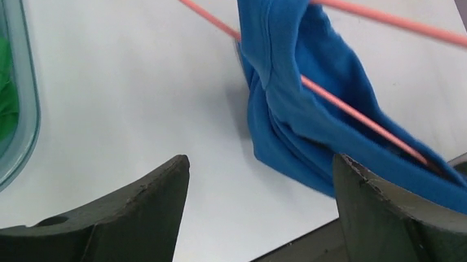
To push the teal plastic bin at (x=17, y=146) aside, should the gripper travel along the left or right part of the frame?
=> left
Going by the picture, should the teal plastic bin at (x=17, y=146) be shifted right or left to make it more off-centre?
=> left
